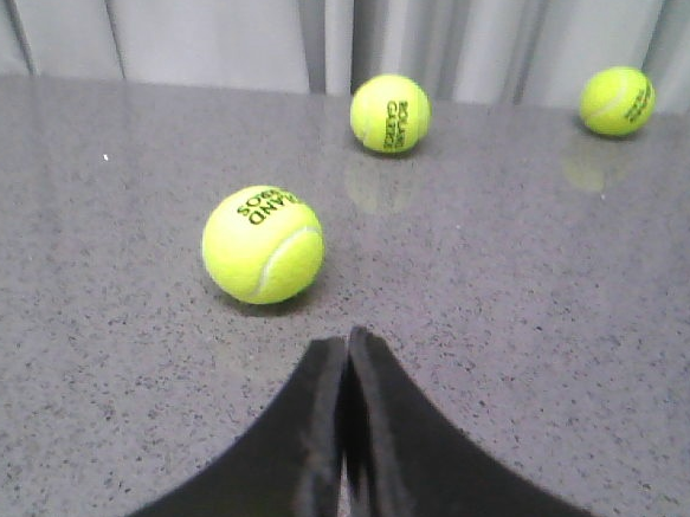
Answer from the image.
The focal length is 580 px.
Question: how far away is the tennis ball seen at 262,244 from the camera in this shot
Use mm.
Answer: 305 mm

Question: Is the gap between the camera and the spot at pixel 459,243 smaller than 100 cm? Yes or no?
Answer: yes

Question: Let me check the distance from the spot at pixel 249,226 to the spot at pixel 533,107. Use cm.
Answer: 44 cm

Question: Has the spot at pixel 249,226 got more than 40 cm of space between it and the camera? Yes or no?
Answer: no

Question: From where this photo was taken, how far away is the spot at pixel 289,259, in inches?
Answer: 12 in

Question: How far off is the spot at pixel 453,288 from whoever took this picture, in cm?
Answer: 37 cm

